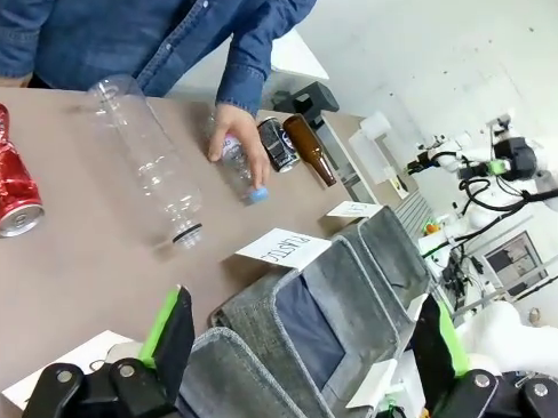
Give the 3D distance separating point x=513, y=19 and the dented red can at x=0, y=169.
1) 1720 millimeters
2) 3581 millimeters
3) 397 millimeters
4) 827 millimeters
Answer: 2
Give the 3D distance separating point x=62, y=17 and point x=433, y=78.
1) 3256 millimeters
2) 2054 millimeters
Answer: 1
Give the 3D distance separating point x=541, y=13 and point x=200, y=267.
1) 3463 millimeters
2) 5061 millimeters
Answer: 1
Give the 3D distance separating point x=185, y=267 and point x=137, y=35.
1) 76 millimeters
2) 162 millimeters
3) 345 millimeters
Answer: 3
Identify the one closer to the camera: point x=513, y=19 or the dented red can at x=0, y=169.
1) the dented red can at x=0, y=169
2) point x=513, y=19
Answer: 1
depth of point x=137, y=35
1) 800 millimeters
2) 553 millimeters
Answer: 2
